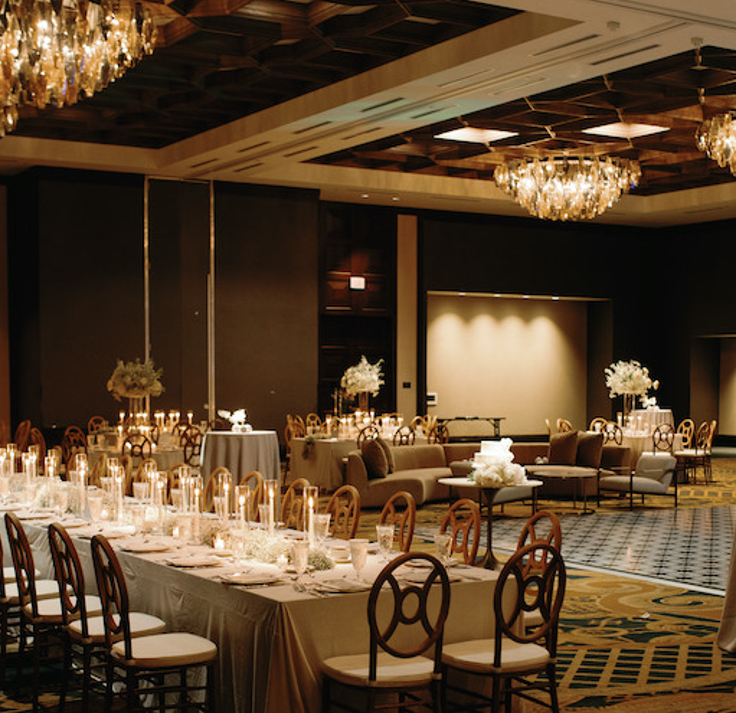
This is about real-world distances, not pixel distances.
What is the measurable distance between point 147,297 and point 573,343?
930cm

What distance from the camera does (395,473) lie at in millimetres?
13810

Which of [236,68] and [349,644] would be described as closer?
[349,644]

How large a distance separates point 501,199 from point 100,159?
245 inches

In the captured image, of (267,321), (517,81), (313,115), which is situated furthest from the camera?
(267,321)

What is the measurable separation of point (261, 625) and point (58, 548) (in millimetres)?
1340

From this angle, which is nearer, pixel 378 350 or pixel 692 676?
pixel 692 676

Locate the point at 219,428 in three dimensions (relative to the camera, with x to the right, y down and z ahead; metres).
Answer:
(-2.08, 1.01, 16.26)

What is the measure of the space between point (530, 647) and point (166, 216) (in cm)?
1273

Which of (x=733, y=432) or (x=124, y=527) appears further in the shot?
(x=733, y=432)

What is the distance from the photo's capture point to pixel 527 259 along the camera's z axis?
20.4 metres

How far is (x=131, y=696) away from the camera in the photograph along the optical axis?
189 inches

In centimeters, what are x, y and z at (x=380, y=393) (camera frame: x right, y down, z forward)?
(22, 62, 1923)

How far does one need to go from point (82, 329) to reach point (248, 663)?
1181cm

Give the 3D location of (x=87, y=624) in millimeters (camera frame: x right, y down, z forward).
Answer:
(-1278, 1219, 5271)

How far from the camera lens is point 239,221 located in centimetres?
1716

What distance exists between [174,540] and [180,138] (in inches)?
409

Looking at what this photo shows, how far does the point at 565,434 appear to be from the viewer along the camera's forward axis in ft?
46.7

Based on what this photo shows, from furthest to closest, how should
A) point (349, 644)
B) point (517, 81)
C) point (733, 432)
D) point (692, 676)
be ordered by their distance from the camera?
1. point (733, 432)
2. point (517, 81)
3. point (692, 676)
4. point (349, 644)

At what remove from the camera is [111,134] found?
50.7 ft

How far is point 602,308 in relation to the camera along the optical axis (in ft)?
72.1

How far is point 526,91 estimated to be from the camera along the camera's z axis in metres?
11.0

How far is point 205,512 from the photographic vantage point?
770 centimetres
